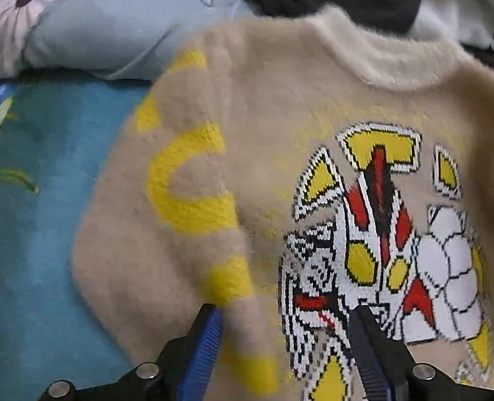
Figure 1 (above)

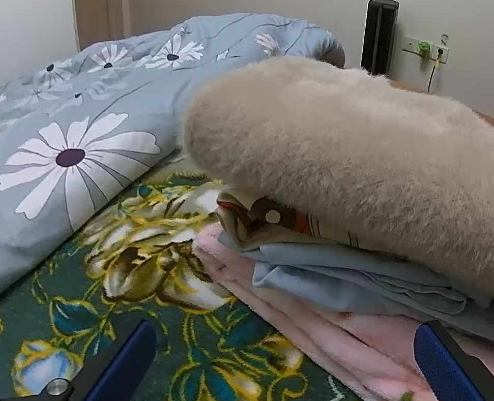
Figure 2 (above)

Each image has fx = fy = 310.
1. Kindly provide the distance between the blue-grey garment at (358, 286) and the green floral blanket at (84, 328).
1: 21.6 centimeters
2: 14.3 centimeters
1
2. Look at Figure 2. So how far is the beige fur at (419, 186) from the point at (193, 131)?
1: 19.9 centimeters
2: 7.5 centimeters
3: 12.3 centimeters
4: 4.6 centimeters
3
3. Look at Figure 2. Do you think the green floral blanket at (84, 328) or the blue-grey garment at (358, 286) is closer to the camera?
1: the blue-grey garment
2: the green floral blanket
1
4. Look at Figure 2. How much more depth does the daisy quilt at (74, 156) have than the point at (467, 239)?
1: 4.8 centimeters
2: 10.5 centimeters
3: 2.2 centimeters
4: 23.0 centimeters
4
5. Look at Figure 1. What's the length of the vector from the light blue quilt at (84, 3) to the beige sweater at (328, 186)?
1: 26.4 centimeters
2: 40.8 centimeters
1
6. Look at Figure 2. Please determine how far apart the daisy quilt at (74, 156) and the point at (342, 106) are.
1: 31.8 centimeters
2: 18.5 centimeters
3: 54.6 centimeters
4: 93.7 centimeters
1
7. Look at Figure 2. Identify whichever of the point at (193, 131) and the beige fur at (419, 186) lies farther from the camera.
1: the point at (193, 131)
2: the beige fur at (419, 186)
1
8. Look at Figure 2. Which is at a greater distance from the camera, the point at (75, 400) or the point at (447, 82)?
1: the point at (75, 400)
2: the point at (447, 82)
2
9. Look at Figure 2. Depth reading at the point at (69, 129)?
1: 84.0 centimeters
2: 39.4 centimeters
2
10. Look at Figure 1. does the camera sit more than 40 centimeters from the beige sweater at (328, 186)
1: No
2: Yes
1
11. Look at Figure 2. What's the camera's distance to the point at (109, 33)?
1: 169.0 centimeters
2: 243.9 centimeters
2
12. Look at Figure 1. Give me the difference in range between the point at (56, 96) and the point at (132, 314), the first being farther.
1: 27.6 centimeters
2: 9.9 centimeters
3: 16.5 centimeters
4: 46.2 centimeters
2
